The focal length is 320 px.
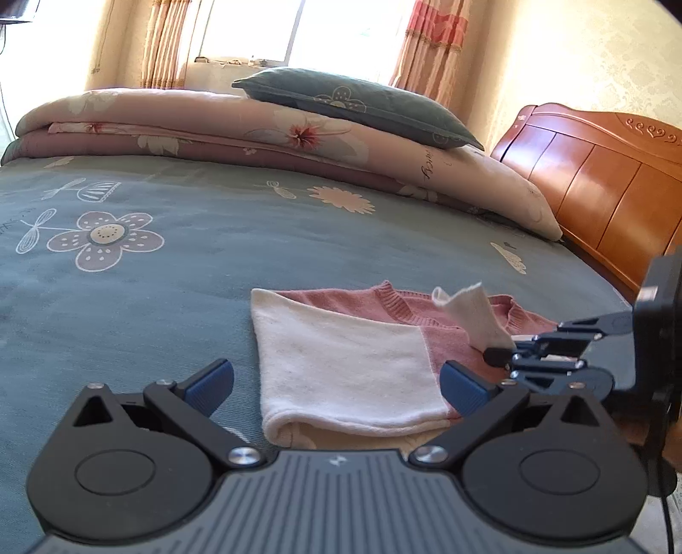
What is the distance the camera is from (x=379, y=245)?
50.6 cm

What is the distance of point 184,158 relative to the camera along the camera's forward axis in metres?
0.72

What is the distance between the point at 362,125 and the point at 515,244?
0.52 m

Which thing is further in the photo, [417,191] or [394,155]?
[417,191]

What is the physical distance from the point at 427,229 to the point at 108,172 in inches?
27.97

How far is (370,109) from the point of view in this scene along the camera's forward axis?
76.5 cm

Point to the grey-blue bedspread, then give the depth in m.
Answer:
[170, 264], 0.325 m

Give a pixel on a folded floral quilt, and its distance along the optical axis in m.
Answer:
(256, 127), 0.693 m

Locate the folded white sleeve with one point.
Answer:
[337,362]

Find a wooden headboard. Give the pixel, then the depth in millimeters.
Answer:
(596,171), 858 millimeters

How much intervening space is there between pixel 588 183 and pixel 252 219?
47.80 inches

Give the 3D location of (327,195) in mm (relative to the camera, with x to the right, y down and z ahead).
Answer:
(-22, -199, 664)

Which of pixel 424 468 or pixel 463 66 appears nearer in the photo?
pixel 424 468

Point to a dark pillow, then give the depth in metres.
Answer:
(362, 106), 0.761 metres

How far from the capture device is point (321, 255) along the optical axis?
16.70 inches

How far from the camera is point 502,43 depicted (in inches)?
60.31

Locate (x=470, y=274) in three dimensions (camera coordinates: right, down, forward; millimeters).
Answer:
(222, -23, 500)

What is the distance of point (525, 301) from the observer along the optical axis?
472 millimetres

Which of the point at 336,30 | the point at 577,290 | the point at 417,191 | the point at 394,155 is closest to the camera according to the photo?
the point at 577,290

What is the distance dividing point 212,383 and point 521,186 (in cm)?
107.7

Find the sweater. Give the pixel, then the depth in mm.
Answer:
(383, 341), 297 mm

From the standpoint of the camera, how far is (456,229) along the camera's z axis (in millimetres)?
710

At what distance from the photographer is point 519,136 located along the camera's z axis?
4.357ft
